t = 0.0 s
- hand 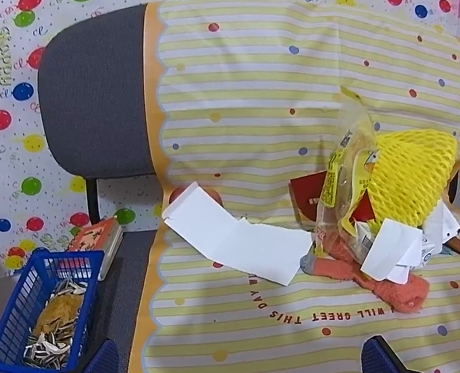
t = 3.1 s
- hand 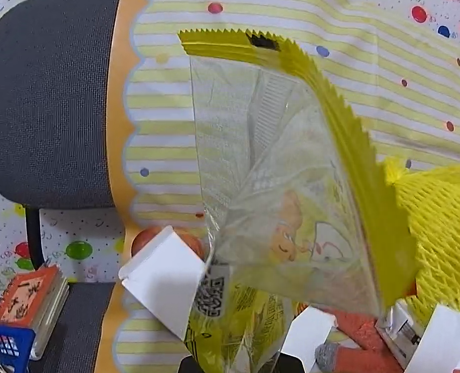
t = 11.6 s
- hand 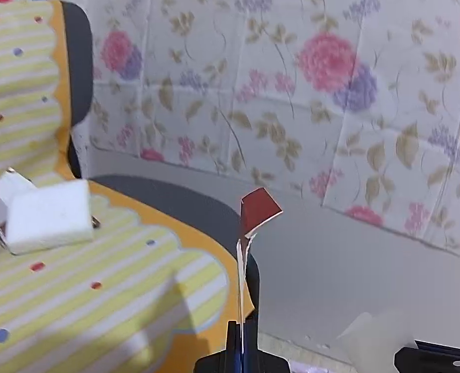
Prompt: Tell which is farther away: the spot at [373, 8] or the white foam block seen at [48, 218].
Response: The spot at [373, 8]

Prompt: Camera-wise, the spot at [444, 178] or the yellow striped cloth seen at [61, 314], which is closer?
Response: The yellow striped cloth seen at [61, 314]

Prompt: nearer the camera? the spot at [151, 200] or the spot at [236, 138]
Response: The spot at [151, 200]

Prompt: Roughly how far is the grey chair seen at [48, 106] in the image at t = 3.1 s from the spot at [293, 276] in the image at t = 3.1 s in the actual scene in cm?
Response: 32.0 cm

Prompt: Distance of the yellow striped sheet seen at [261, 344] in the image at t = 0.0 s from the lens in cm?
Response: 27.4 cm

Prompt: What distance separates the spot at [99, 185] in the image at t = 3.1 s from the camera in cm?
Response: 31.4 cm

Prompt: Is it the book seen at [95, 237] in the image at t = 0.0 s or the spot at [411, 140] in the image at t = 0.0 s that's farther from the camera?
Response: The book seen at [95, 237] in the image at t = 0.0 s

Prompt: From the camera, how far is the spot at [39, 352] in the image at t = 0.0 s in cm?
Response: 23.5 cm

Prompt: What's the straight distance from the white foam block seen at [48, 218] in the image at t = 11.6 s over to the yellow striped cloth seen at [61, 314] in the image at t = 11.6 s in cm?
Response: 12.1 cm

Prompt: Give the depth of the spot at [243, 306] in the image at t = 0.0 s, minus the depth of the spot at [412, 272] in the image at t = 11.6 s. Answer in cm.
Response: -20.5 cm

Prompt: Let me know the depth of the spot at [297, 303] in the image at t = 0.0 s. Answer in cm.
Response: 31.4 cm

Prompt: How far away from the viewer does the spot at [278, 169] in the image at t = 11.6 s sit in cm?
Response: 60.3 cm

